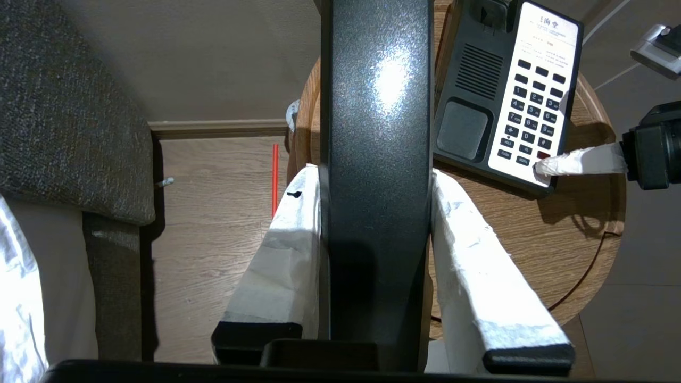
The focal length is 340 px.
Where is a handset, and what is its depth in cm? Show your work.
Pixel: (375, 160)
Opposite edges: (329, 185), (429, 185)
Apparent span = 429 - 329 = 100 px
Actual span: about 2.6 cm
Depth = focal length * actual span / apparent span = 340 * 2.6 / 100 = 8.8 cm
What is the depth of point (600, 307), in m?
0.925
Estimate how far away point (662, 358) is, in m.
0.790
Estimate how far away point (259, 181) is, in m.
0.962
